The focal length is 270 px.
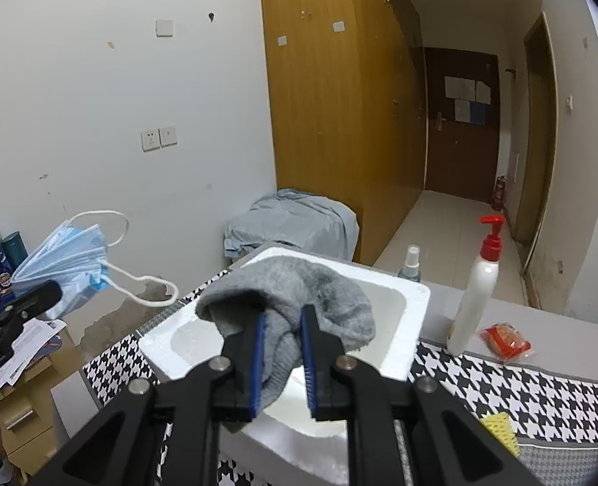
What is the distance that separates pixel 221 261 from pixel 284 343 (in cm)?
140.1

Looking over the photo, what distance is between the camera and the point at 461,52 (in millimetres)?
2300

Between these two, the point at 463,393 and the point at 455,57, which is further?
the point at 455,57

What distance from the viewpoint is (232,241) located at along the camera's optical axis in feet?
4.37

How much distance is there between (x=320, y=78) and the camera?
1.22 metres

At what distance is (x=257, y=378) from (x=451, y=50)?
13.099ft

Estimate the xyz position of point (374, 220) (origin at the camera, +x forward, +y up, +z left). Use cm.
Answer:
(168.8, 14.5, -49.1)

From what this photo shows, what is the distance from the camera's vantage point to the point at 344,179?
142.1cm

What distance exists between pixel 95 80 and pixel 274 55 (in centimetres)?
102.2

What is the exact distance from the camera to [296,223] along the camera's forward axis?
4.344 feet

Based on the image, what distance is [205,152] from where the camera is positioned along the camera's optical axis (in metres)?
1.18

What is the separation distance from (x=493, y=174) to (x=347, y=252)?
2887mm

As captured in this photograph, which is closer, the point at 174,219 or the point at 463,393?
the point at 463,393

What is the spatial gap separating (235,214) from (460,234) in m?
2.06

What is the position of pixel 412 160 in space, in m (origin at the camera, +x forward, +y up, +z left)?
(2.474, 0.839, -1.175)

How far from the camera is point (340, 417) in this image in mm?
64

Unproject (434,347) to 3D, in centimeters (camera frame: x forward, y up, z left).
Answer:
(33.4, -15.1, -20.1)

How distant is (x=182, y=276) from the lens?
4.054 feet

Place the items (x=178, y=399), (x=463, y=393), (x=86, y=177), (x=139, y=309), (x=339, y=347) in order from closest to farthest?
(x=178, y=399) < (x=339, y=347) < (x=463, y=393) < (x=86, y=177) < (x=139, y=309)

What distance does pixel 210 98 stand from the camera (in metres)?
1.11

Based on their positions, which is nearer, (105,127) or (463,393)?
(463,393)

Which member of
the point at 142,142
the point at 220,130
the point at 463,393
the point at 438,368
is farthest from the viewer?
the point at 220,130

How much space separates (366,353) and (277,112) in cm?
152.4
